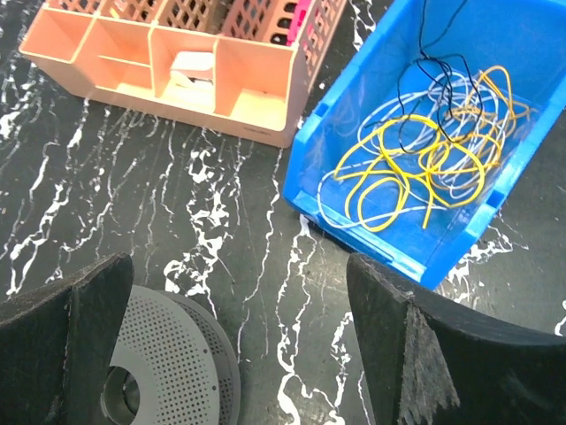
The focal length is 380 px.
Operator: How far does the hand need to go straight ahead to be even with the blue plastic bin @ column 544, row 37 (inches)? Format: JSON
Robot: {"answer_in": 8.8}
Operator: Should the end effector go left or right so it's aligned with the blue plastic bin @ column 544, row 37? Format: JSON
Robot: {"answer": "right"}
